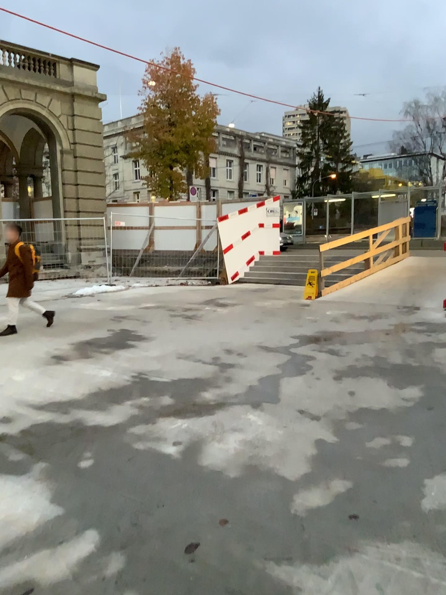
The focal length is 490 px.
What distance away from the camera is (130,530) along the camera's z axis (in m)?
2.44

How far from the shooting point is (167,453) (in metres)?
3.25

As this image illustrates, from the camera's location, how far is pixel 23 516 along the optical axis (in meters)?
2.60

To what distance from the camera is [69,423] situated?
151 inches

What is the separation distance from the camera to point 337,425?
3598 mm

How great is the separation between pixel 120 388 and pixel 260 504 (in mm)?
2361

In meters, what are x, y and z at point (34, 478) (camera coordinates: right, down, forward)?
(-1.13, 1.14, 2.99)

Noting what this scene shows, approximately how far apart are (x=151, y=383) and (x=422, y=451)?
256cm

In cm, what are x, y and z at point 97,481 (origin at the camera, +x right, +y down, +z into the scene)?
(-74, 112, 292)

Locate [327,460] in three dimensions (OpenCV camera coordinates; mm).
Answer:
(655, 1051, 3066)

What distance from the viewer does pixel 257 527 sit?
7.89ft

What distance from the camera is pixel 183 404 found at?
13.7ft

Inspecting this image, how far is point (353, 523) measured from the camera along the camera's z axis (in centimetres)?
241

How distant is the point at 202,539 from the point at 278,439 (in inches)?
46.7

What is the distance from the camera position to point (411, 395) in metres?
4.11
